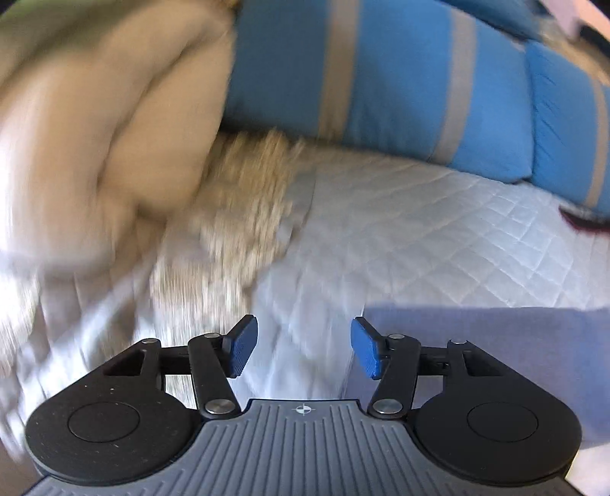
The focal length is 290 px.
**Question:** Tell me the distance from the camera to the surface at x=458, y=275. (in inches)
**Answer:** approx. 10.3 inches

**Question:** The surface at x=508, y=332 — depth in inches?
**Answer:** approx. 7.7 inches

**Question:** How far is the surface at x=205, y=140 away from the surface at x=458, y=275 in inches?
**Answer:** approx. 13.6 inches

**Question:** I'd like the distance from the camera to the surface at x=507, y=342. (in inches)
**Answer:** approx. 7.4 inches

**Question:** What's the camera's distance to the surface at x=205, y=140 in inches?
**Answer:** approx. 13.3 inches

